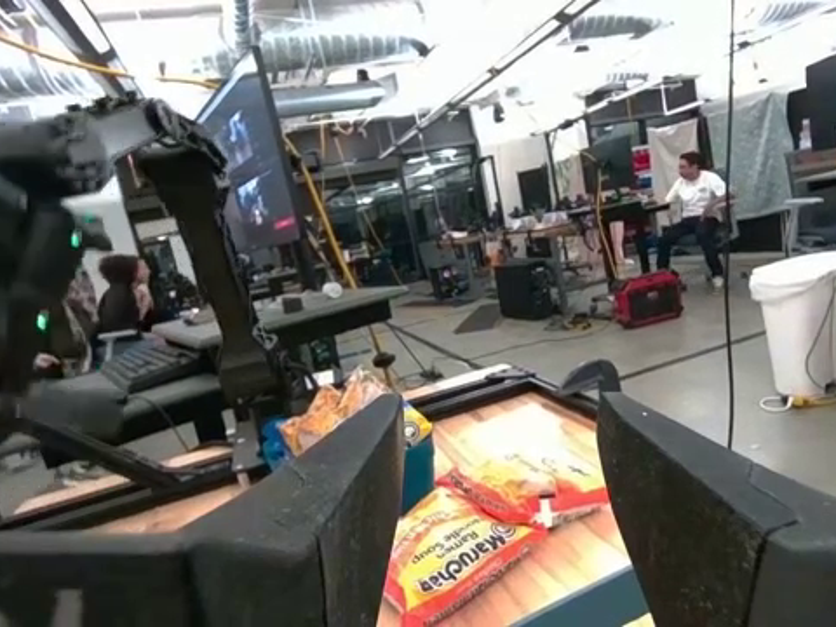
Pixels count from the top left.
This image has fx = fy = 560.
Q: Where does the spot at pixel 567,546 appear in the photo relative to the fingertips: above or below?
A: In the photo, the spot at pixel 567,546 is below the fingertips.
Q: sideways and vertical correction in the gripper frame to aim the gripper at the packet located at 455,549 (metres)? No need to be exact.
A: It's 0.01 m left and 0.25 m down.
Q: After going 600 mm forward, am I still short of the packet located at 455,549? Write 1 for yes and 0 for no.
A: 0
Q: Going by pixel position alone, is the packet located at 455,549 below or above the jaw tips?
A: In the photo, the packet located at 455,549 is below the jaw tips.
